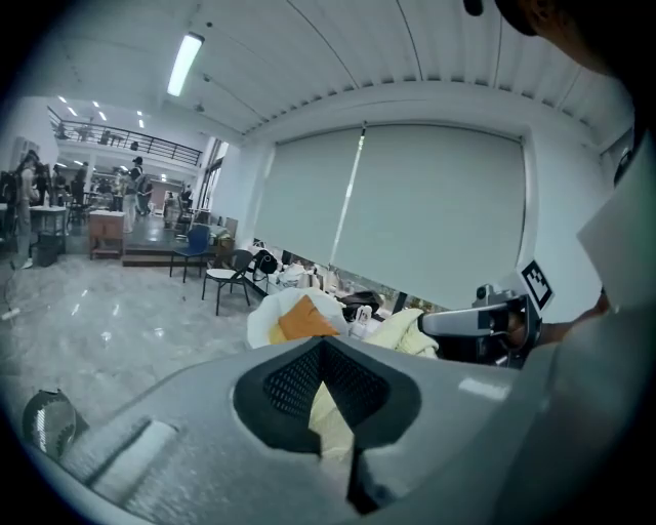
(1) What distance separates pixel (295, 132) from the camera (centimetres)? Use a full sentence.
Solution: Measured from the camera, pixel (295, 132) is 205.7 cm away.
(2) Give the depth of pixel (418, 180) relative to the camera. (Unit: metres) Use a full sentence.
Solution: From where the picture was taken, pixel (418, 180) is about 1.246 m away.
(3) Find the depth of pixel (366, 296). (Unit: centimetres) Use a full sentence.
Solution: From where the picture was taken, pixel (366, 296) is about 160.4 cm away.
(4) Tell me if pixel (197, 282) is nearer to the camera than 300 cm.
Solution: yes
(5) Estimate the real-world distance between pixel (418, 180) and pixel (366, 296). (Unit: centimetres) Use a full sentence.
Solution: The direct distance between pixel (418, 180) and pixel (366, 296) works out to 128.2 cm.
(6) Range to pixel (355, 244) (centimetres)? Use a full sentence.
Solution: From where the picture was taken, pixel (355, 244) is about 160.0 cm away.
